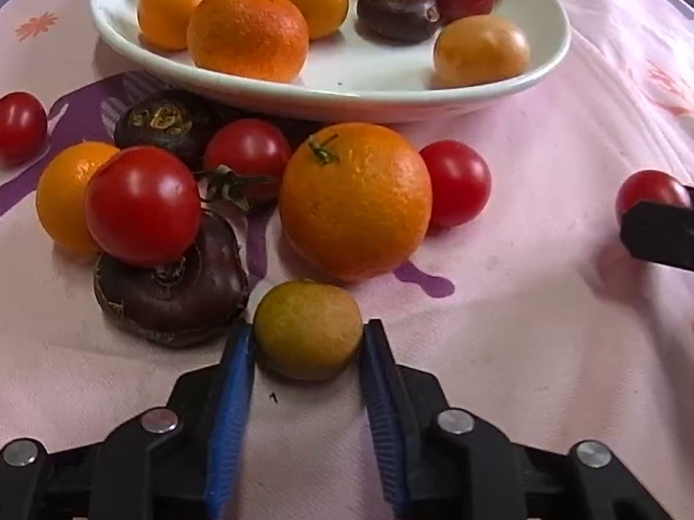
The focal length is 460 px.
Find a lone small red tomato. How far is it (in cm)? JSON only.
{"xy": [14, 126], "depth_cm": 15.9}
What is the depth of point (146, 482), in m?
0.061
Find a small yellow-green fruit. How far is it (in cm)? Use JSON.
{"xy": [309, 340], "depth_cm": 10.9}
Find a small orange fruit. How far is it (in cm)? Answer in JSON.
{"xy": [65, 197], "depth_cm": 12.4}
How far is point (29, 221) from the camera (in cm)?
15.5
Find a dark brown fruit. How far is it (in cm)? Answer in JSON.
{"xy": [170, 298], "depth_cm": 11.7}
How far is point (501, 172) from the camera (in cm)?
17.4
